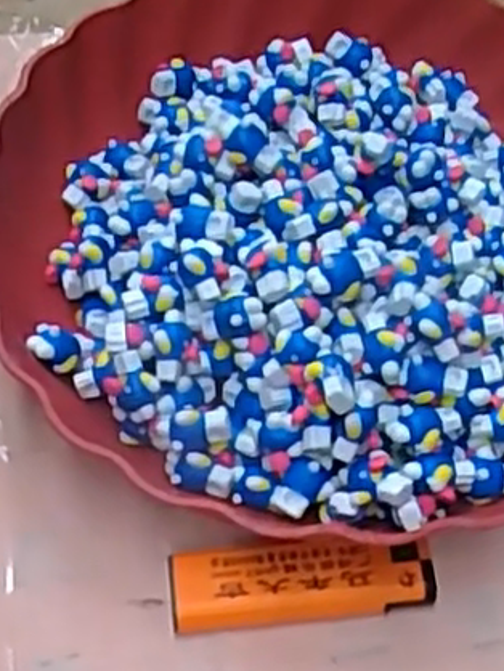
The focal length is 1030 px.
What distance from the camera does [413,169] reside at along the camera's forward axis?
1.164ft

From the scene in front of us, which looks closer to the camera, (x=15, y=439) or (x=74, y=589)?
(x=74, y=589)

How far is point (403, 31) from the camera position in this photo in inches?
16.84

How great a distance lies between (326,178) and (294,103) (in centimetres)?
5.2

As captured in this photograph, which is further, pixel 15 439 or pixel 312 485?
pixel 15 439

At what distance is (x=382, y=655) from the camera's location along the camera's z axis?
0.310 metres

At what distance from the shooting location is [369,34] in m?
0.433

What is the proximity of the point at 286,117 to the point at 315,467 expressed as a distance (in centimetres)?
14.3

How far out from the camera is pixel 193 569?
0.311 m

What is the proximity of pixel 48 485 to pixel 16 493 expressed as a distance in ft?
0.034

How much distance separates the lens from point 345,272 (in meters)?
0.319

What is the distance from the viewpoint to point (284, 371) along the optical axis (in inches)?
12.37

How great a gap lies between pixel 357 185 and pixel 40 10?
203 millimetres

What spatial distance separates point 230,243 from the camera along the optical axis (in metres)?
0.341

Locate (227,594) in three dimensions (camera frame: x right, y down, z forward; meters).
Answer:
(-0.007, 0.078, 0.307)

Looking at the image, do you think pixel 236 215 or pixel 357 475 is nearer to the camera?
pixel 357 475

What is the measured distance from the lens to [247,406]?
334 mm

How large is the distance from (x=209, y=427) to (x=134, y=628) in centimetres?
6.5

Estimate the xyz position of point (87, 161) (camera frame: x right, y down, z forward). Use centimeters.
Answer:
(-6.1, -6.5, 39.3)

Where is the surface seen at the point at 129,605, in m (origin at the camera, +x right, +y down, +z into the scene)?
(-0.038, 0.083, 0.316)
